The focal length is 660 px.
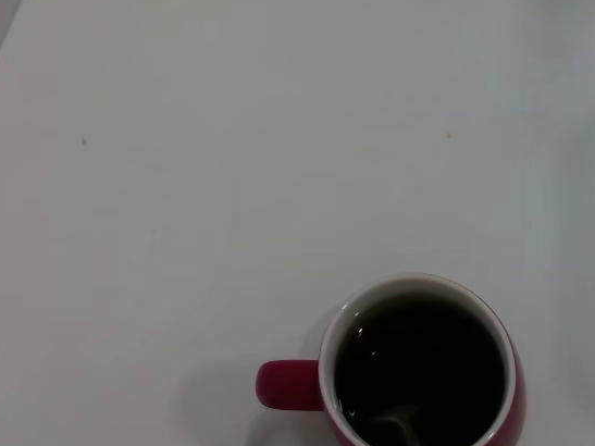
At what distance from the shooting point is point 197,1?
0.51 m

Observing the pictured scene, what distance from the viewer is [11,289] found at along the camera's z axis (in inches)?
17.38

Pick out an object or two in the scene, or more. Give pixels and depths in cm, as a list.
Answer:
- red cup [423,385]: 32.0 cm

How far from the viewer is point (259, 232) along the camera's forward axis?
1.360ft

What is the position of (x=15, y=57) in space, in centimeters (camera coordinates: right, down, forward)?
(-22.5, -13.3, 53.1)

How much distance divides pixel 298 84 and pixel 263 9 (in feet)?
0.25

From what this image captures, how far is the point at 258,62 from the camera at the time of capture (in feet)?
1.54

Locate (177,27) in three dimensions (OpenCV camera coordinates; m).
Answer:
(-0.091, -0.148, 0.503)

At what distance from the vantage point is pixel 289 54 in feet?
1.53

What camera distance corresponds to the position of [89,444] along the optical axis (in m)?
0.39

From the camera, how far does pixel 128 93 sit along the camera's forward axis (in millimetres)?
489

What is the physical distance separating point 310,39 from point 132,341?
0.24 metres

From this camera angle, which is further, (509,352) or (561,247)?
(561,247)

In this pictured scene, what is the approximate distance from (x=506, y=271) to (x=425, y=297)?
8.7cm

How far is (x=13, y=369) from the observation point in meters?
0.42

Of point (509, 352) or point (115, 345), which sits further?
point (115, 345)

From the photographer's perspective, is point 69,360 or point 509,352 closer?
point 509,352
